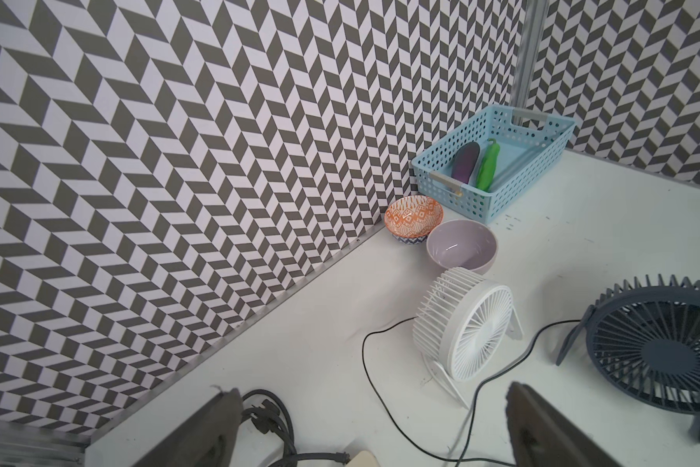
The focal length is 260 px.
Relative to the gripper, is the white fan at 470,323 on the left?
No.
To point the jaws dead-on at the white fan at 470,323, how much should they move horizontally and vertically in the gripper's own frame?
It's 14.5 centimeters to the right and 12.1 centimeters down.
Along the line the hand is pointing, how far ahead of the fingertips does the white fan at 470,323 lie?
16.8 centimeters along the approach axis.
